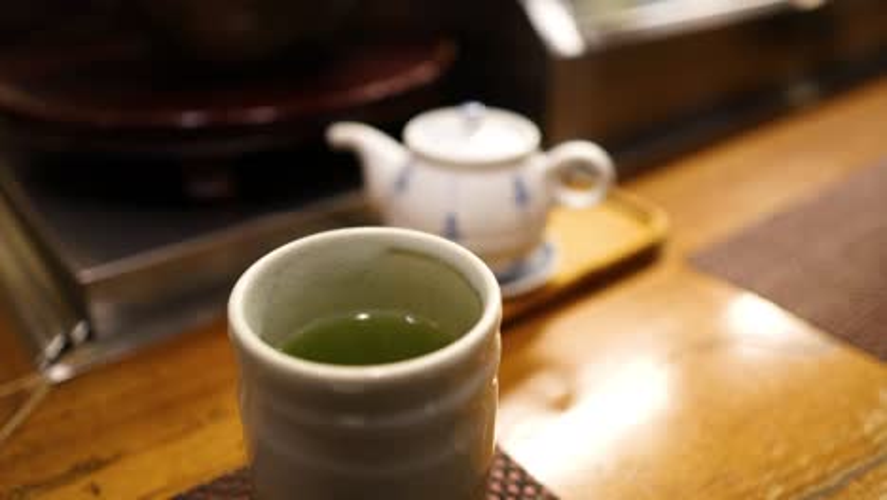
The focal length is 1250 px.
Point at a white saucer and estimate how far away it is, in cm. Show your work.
Location: (529, 271)
Edge pixels: (503, 292), (556, 250)
Size in pixels = √((556 - 503)² + (292 - 250)²) = 68 px
Real size ≈ 3.7 cm
Depth = focal length × real size / size in pixels = 1250 × 3.7 / 68 = 68.0 cm
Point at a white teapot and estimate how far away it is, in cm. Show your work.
Location: (474, 178)
Edge pixels: (330, 141), (603, 194)
Size in pixels = √((603 - 330)² + (194 - 141)²) = 278 px
Real size ≈ 14.4 cm
Depth = focal length × real size / size in pixels = 1250 × 14.4 / 278 = 64.7 cm
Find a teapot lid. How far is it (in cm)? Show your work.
Location: (470, 135)
Edge pixels: (404, 133), (537, 135)
Size in pixels = √((537 - 404)² + (135 - 133)²) = 133 px
Real size ≈ 6.8 cm
Depth = focal length × real size / size in pixels = 1250 × 6.8 / 133 = 63.9 cm
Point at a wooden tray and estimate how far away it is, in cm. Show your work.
Location: (596, 245)
Edge pixels: (503, 311), (658, 207)
Size in pixels = √((658 - 503)² + (311 - 207)²) = 187 px
Real size ≈ 10.9 cm
Depth = focal length × real size / size in pixels = 1250 × 10.9 / 187 = 72.9 cm
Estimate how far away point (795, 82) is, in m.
0.941
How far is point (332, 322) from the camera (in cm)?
52.0
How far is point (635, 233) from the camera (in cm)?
73.4
